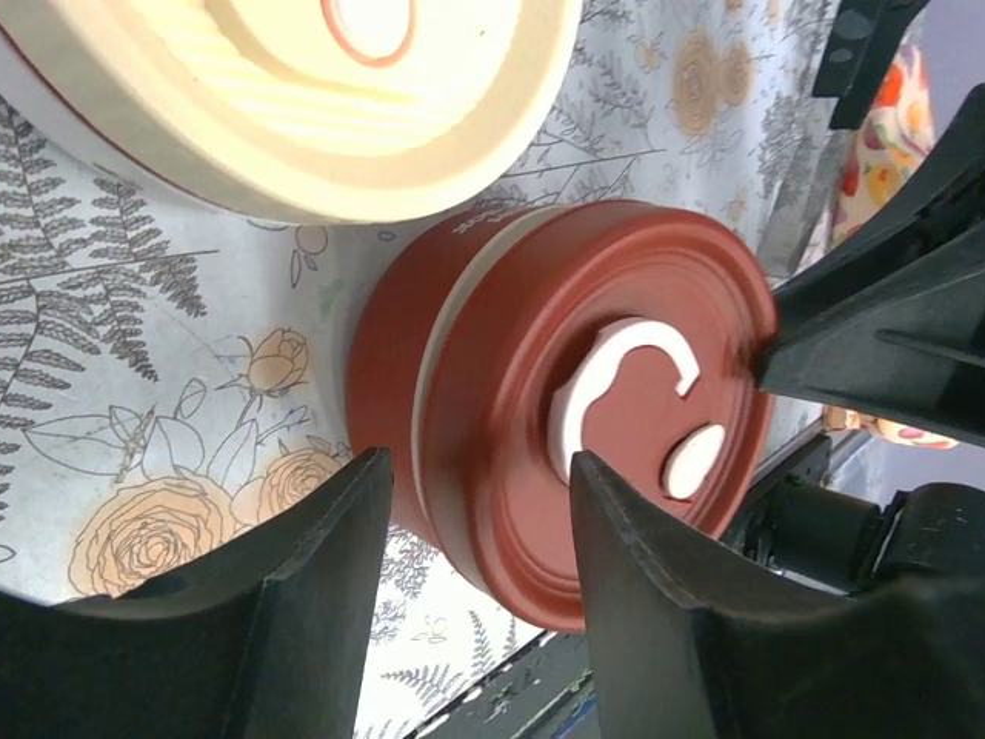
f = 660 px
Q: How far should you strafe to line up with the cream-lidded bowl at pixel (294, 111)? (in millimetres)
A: left: 30
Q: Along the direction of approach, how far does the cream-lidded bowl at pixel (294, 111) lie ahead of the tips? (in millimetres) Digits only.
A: 20
